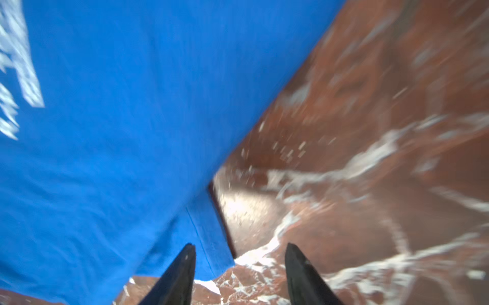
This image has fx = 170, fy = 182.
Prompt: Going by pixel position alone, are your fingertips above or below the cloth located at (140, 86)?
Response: below

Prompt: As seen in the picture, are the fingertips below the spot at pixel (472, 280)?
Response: no

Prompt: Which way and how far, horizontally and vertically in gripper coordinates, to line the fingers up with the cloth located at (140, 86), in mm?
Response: 63 millimeters to the left, then 74 millimeters up

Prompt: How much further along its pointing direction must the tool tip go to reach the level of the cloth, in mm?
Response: ~59 millimeters

